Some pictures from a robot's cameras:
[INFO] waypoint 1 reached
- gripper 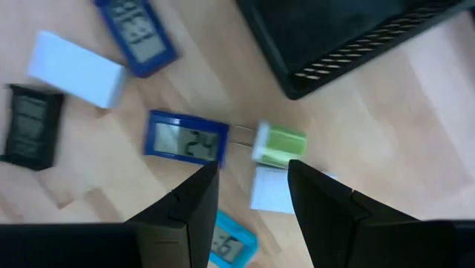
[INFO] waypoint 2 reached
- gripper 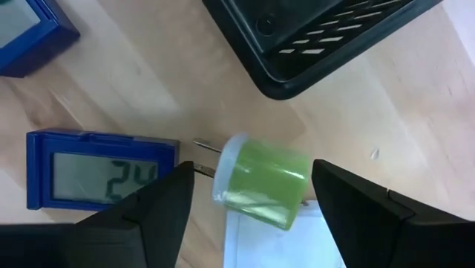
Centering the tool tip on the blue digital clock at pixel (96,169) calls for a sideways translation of 76 millimetres left.
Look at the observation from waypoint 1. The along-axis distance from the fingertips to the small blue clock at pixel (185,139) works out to 79 millimetres.
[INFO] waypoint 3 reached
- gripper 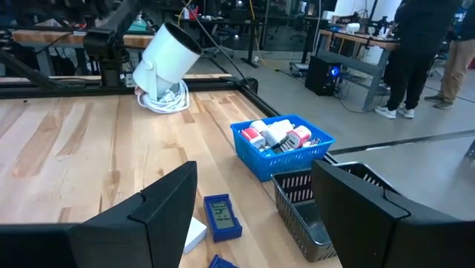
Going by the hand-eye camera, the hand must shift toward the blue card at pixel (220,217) down.
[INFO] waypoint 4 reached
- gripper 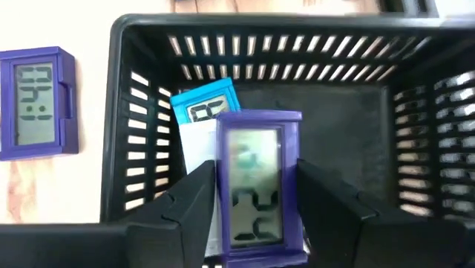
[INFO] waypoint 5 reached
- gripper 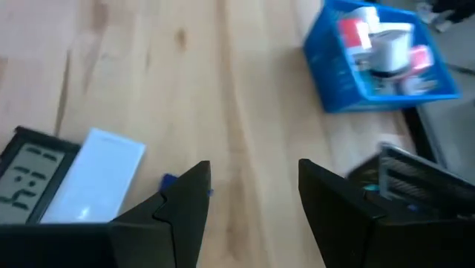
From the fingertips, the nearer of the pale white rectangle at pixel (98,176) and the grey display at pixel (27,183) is the pale white rectangle.
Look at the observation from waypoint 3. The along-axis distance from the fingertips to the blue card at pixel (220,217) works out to 152 millimetres.
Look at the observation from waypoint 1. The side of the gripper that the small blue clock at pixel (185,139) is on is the left.
